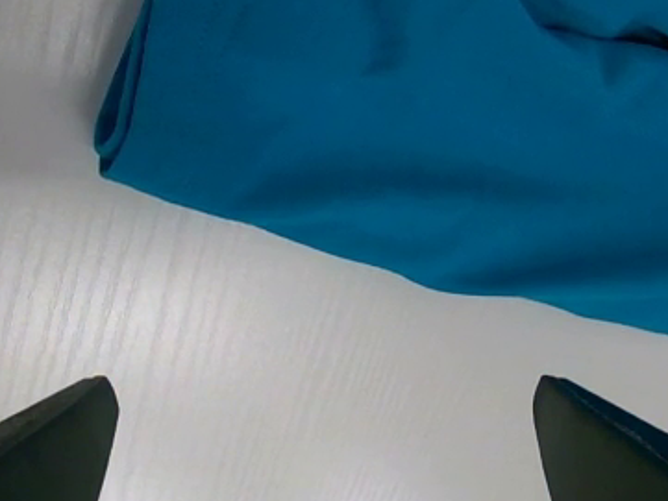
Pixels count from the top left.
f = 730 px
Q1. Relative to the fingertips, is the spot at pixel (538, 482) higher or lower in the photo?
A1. lower

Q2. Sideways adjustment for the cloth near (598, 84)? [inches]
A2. 3 to the right

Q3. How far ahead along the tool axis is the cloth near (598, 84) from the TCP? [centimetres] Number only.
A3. 11

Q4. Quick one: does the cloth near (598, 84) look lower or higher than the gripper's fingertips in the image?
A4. higher

